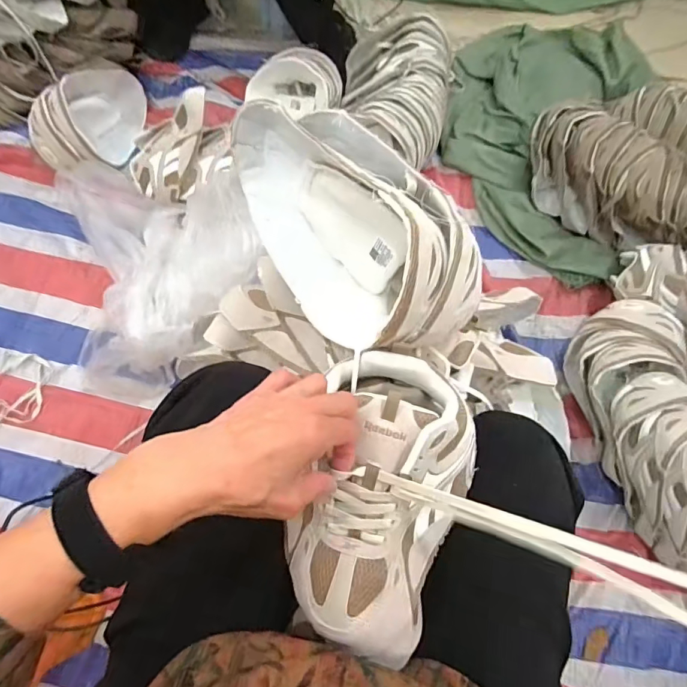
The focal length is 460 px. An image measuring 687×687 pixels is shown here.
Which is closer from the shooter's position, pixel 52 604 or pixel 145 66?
pixel 52 604

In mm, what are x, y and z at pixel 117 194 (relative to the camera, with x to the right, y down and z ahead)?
(-457, -301, 930)

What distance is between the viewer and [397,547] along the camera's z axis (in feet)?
1.22

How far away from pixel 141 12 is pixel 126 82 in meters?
0.20

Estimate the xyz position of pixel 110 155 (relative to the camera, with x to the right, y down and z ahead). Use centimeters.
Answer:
(-51.9, -41.9, 102.5)

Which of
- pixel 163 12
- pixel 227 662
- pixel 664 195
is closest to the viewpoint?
pixel 227 662

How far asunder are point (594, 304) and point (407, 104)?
1.801 ft

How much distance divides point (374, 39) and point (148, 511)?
1102mm

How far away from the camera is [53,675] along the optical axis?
66.6 centimetres

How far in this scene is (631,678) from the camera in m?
0.72

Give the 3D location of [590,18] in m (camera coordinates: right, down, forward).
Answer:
(0.673, -0.885, 1.256)

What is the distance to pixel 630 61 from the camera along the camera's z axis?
1049mm

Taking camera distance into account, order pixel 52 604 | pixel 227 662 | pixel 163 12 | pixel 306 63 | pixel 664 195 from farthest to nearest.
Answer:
pixel 163 12 > pixel 306 63 > pixel 664 195 > pixel 227 662 > pixel 52 604

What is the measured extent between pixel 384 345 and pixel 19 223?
0.99 metres

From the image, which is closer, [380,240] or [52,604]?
[52,604]

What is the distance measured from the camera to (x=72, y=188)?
36.59 inches

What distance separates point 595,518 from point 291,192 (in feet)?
2.47

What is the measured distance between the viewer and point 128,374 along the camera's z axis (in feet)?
2.75

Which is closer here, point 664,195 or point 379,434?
point 379,434

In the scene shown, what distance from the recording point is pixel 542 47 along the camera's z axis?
43.26 inches

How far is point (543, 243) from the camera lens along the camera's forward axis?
3.092 ft

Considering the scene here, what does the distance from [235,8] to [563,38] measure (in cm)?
81.6

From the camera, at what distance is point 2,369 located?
0.84 metres
